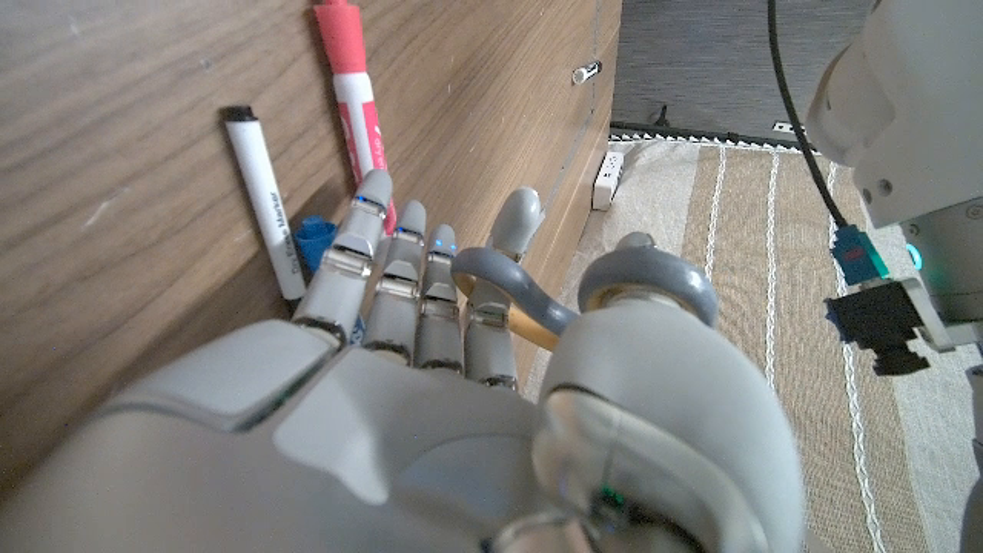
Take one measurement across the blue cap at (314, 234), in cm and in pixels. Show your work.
True size ≈ 1.9 cm
Edges: (303, 256), (323, 220)
Size in pixels = √((323 − 303)² + (256 − 220)²) = 41 px
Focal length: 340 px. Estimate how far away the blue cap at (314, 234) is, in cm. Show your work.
Distance from the camera = focal length × true size ÷ size in pixels = 340 × 1.9 ÷ 41 = 15.8 cm
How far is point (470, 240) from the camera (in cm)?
32.6
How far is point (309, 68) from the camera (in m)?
0.152
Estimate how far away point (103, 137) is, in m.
0.102
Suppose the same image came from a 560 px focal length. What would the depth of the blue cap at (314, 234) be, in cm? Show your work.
Distance from the camera = focal length × true size ÷ size in pixels = 560 × 1.9 ÷ 41 = 26.0 cm
